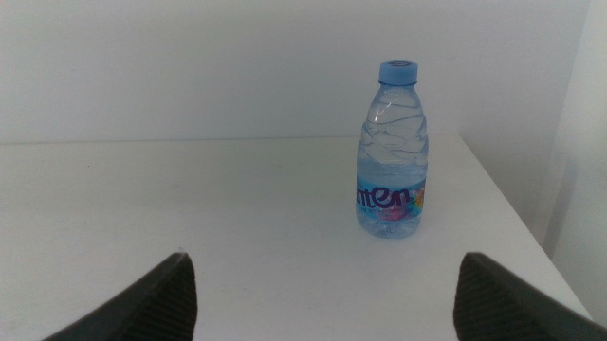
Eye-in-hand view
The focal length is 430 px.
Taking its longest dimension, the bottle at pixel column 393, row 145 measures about 17 centimetres.
